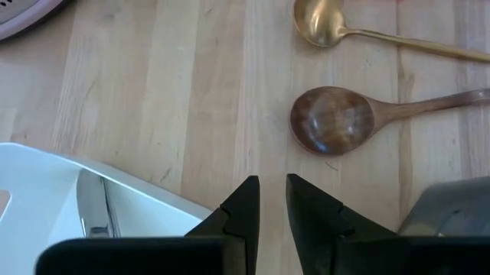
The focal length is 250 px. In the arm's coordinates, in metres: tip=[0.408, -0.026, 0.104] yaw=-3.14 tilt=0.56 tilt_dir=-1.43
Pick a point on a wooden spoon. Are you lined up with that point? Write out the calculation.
Wooden spoon: pixel (338, 118)
Where the gripper would land: (270, 187)
Gap right in the picture ~ 0.053 m
Gap up in the picture ~ 0.052 m
Picture right, in the arm's axes = (cos(yaw), sin(yaw)) = (cos(-3.14), sin(-3.14)) = (-1.000, -0.002)
Picture up, in the arm's axes = (-sin(yaw), cos(yaw)) = (0.002, -1.000)
Move = gap right * picture right + gap up * picture up = 0.053 * (-1.000, -0.002) + 0.052 * (0.002, -1.000) = (-0.053, -0.052) m
New position = tip + move = (0.408, -0.026) + (-0.053, -0.052) = (0.355, -0.078) m
Distance to move = sqrt((-0.053)**2 + (-0.052)**2) = 0.074 m
Lined up (within 0.02 m)? 0.074 >= 0.02, so no
